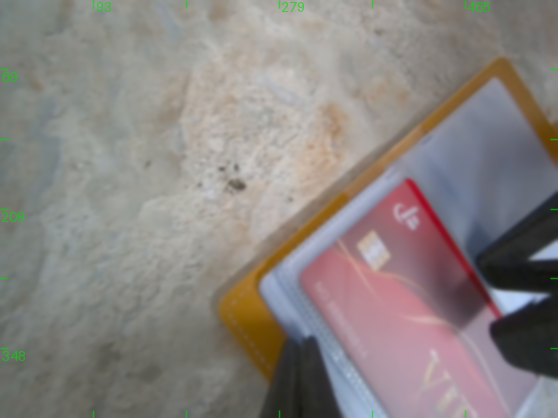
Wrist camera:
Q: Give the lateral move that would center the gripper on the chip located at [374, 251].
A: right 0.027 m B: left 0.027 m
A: A
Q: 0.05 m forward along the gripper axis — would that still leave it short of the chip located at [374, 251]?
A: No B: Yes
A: A
